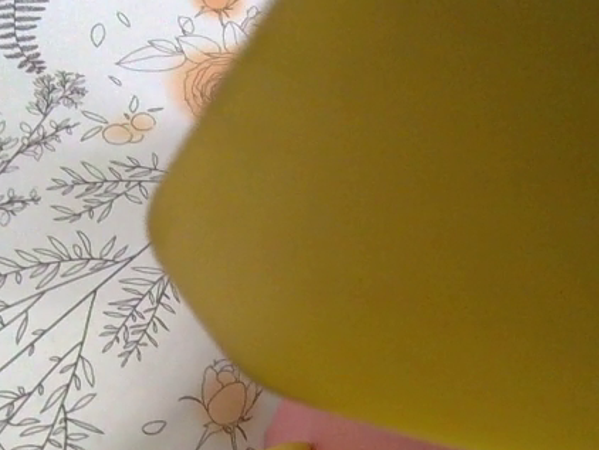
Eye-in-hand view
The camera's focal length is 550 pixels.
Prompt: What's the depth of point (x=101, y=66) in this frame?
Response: roughly 21.4 cm

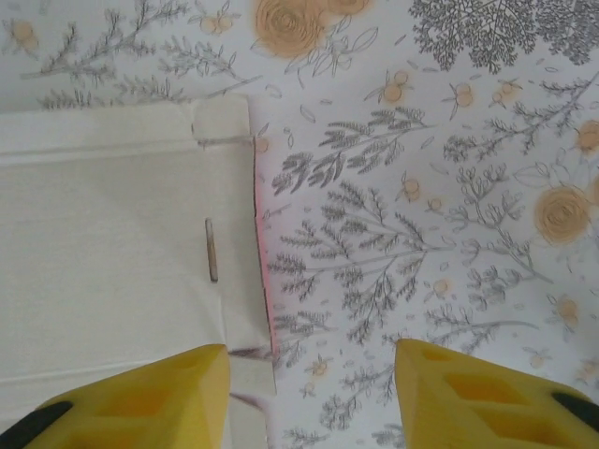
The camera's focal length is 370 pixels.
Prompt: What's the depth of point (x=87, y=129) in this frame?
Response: roughly 21.5 cm

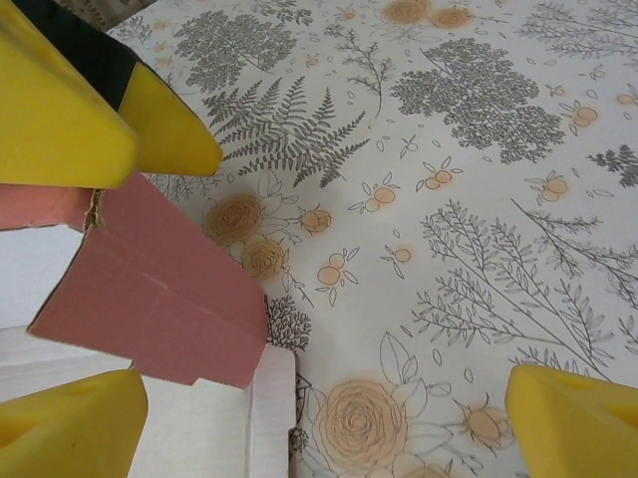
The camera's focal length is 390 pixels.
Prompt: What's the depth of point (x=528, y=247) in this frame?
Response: roughly 20.1 cm

